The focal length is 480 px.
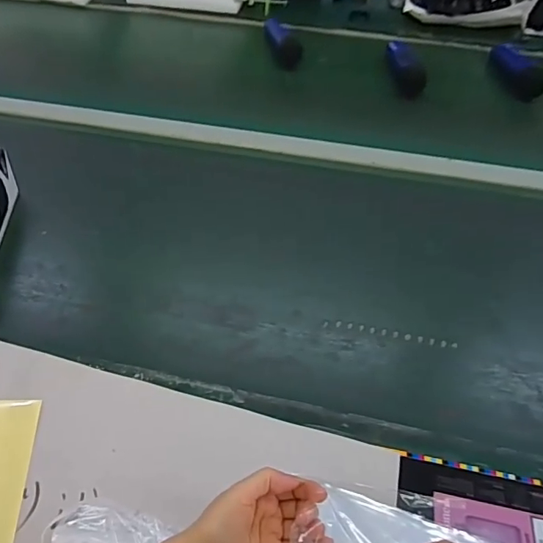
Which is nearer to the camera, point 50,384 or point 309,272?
point 50,384

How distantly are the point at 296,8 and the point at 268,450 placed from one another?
1357 millimetres

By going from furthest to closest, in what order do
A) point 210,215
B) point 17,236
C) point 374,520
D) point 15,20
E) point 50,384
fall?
point 15,20, point 210,215, point 17,236, point 50,384, point 374,520

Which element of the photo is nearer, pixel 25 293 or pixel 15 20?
pixel 25 293

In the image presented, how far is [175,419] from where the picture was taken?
0.491 meters

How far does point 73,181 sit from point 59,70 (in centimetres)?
75.1

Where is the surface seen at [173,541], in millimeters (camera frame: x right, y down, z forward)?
(-71, 197, 313)

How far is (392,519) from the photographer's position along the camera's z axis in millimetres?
428

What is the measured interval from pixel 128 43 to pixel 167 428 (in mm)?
1258

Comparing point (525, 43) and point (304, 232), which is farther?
point (525, 43)

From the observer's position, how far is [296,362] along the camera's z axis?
21.94 inches

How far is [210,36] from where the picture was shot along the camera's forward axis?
4.531 ft

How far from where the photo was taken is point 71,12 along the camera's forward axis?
1.378 metres

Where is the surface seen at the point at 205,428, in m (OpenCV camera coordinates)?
(-0.072, 0.171, 0.495)

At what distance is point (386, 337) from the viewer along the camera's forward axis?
0.611 metres

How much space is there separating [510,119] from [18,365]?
44.54 inches

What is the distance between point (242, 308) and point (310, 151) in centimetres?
42.4

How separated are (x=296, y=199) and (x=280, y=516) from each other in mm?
670

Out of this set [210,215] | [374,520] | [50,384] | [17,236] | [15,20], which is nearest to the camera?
[374,520]

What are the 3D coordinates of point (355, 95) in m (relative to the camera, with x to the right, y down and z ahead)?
(0.175, -0.383, 1.241)

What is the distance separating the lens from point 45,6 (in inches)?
53.54

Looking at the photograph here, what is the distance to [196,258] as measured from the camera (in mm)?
985

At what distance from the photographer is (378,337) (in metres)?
0.608
